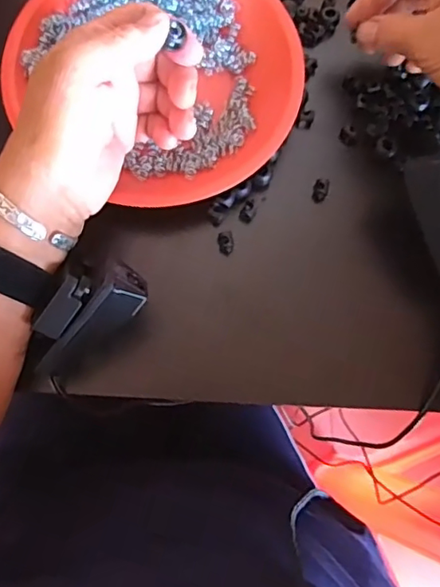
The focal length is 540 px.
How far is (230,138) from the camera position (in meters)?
0.36

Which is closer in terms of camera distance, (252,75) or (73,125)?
(73,125)

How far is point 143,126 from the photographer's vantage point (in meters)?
0.32

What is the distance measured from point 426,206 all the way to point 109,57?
194 millimetres

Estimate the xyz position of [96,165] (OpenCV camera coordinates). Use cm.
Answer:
(-6.4, -6.7, 27.6)

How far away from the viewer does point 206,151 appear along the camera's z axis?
1.169ft

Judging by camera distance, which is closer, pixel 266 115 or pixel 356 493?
pixel 266 115

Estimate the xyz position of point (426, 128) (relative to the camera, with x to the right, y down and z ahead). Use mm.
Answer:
(138, -113, 377)

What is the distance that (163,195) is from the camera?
1.099 feet

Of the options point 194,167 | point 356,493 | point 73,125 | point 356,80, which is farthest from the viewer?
point 356,493

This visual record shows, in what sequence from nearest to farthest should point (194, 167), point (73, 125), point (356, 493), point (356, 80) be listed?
point (73, 125) < point (194, 167) < point (356, 80) < point (356, 493)

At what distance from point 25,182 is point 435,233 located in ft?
0.75

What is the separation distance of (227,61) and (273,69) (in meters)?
0.04

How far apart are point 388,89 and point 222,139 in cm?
12.3

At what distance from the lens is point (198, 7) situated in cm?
37.8

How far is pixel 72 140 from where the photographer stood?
0.832 feet

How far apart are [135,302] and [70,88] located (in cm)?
11.3

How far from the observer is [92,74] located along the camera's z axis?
248mm

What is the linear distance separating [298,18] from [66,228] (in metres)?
0.24

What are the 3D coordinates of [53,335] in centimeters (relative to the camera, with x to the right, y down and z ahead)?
(-8.7, 2.1, 27.6)

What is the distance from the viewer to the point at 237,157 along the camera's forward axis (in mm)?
351

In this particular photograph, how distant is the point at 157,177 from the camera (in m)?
0.35

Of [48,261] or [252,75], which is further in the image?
[252,75]
